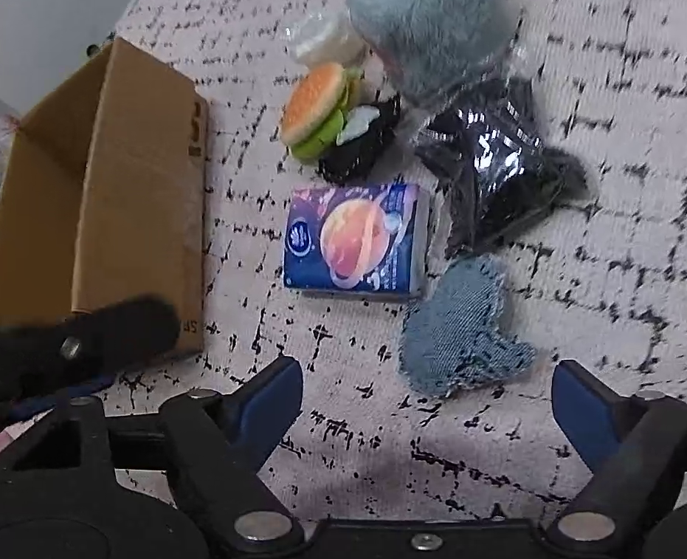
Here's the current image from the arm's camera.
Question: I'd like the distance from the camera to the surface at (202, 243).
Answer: 356mm

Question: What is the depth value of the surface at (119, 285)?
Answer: 276mm

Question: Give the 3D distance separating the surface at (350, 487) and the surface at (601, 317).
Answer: 132mm

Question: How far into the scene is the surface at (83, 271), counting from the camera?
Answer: 259mm

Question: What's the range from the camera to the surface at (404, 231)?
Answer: 239mm

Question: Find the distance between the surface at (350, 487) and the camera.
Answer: 238mm

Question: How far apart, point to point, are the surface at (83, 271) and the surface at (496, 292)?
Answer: 199mm

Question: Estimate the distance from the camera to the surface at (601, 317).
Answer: 202mm

